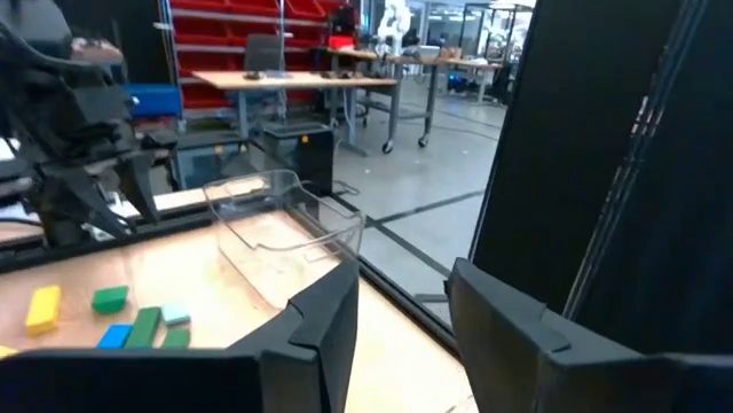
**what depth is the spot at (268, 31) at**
463.0 cm.

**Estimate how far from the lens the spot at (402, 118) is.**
496.3 cm.

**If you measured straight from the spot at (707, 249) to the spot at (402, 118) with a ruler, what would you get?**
417.0 cm.

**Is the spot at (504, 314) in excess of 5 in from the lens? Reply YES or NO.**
NO.

